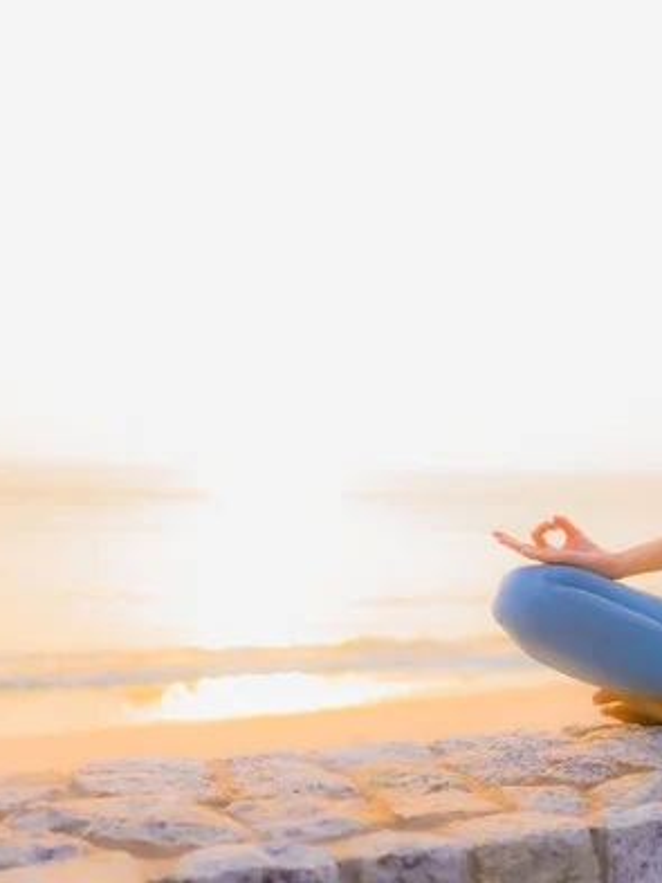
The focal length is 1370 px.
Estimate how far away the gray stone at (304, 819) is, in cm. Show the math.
Opposite edges: (235, 818), (381, 818)
Actual span ≈ 25.6 cm
Span in pixels = 381 - 235 = 146 px
Depth = focal length · actual span / span in pixels = 1370 · 25.6 / 146 = 240.2 cm
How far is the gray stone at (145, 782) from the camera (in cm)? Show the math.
Opposite edges: (72, 776), (217, 783)
Actual span ≈ 28.7 cm
Span in pixels = √((217 - 72)² + (783 - 776)²) = 145 px
Depth = focal length · actual span / span in pixels = 1370 · 28.7 / 145 = 271.2 cm
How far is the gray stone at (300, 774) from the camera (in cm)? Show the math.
Opposite edges: (230, 786), (356, 786)
Actual span ≈ 24.9 cm
Span in pixels = 356 - 230 = 126 px
Depth = focal length · actual span / span in pixels = 1370 · 24.9 / 126 = 270.7 cm
